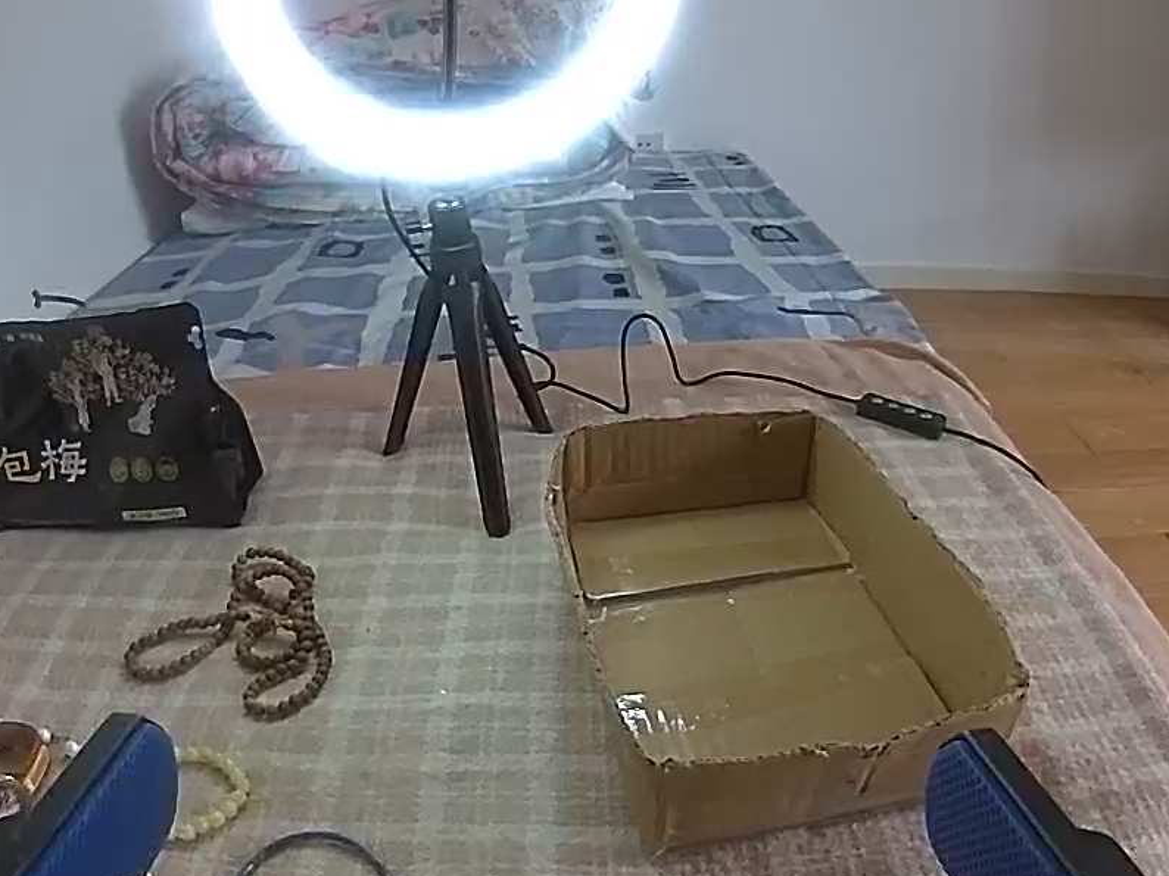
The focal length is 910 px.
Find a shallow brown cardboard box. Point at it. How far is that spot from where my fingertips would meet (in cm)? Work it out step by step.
Where the fingertips would meet: pixel (550, 708), depth ≈ 12.9 cm
Shallow brown cardboard box: pixel (785, 641), depth ≈ 43.9 cm
Ahead = object depth - fingertip depth = 43.9 - 12.9 = 31.0 cm
Right of the fingertips ≈ 12.1 cm
Down from the fingertips ≈ 5.6 cm
Total distance = √(ahead² + right² + down²) = √(31.0² + 12.1² + 5.6²) = 33.7 cm
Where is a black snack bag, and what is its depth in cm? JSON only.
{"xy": [58, 421], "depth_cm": 54.9}
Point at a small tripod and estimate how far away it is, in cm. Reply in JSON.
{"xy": [458, 289], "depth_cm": 54.9}
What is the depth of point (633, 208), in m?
1.303
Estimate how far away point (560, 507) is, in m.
0.484
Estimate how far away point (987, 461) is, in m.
0.590
